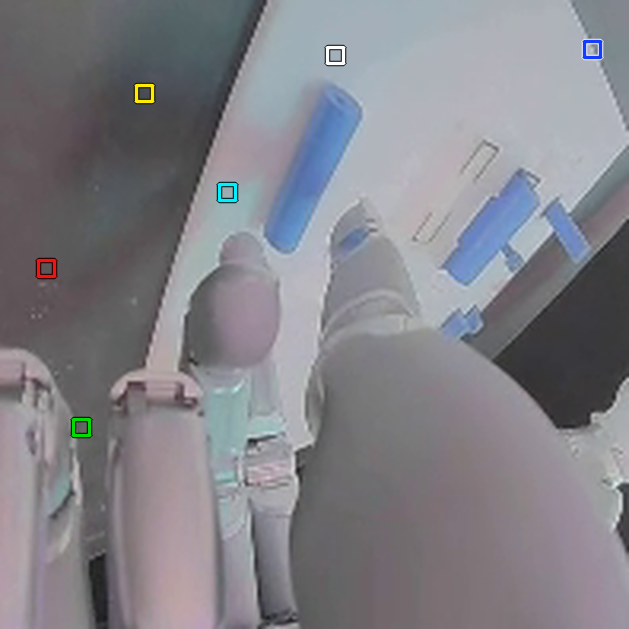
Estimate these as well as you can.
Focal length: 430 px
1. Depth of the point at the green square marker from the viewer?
7.8 in
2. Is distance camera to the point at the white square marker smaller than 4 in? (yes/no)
no
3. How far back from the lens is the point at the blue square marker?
7.8 in
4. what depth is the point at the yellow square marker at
4.2 in
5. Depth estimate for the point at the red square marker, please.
4.9 in
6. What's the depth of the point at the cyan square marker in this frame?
5.7 in
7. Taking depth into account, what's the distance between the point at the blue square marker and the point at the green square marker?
12.8 in
